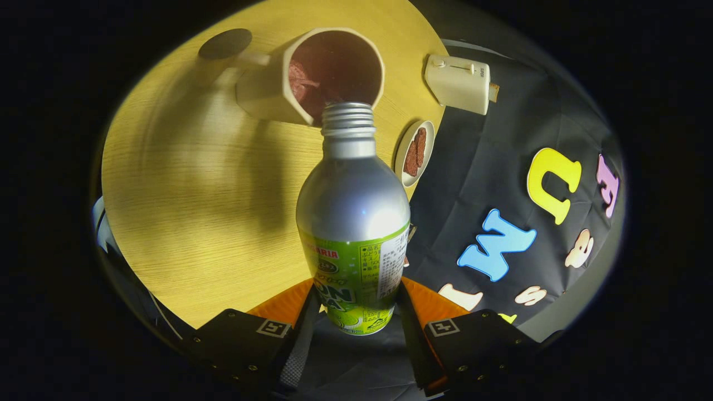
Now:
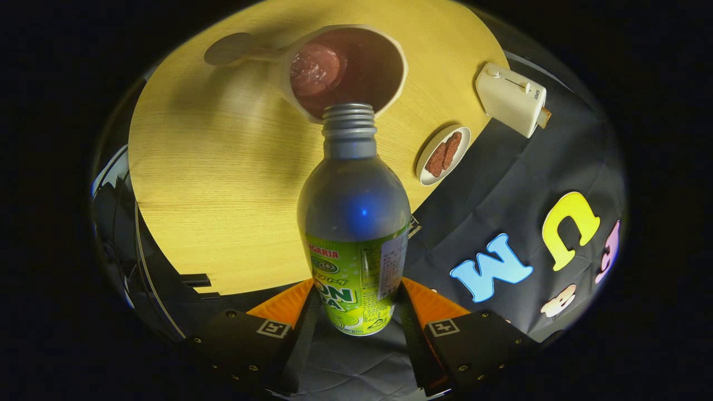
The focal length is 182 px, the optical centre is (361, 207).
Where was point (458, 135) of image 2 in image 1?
[422, 130]
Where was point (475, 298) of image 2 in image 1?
[493, 278]
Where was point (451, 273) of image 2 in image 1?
[458, 262]
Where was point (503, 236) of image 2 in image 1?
[494, 211]
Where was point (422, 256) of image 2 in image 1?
[424, 257]
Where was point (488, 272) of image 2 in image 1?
[494, 249]
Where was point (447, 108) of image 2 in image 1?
[406, 106]
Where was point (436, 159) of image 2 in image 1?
[411, 158]
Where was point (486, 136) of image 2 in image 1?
[445, 125]
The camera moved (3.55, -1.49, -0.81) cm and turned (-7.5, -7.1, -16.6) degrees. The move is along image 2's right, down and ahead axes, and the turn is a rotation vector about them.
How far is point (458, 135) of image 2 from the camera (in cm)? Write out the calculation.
Same point in image 1: (422, 130)
Lens distortion: too large to triangulate
Depth by eye ≈ 35.8 cm
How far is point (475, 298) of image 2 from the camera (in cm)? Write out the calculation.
Same point in image 1: (493, 278)
Lens distortion: too large to triangulate
Depth by eye ≈ 59.5 cm
